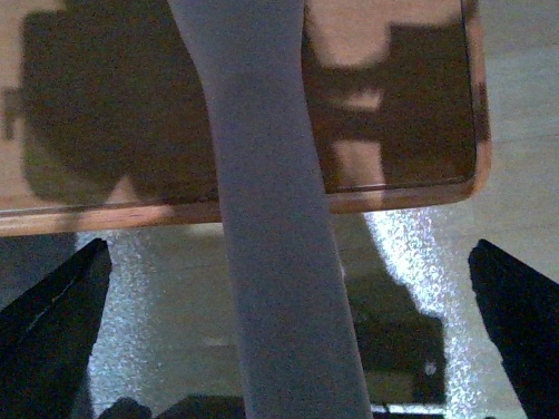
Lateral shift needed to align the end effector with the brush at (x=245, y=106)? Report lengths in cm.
Left: 0.9 cm
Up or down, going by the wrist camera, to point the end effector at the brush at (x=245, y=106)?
Up
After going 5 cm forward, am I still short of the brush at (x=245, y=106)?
No
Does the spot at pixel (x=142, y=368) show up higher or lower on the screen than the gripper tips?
Lower
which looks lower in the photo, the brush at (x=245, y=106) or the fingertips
The fingertips
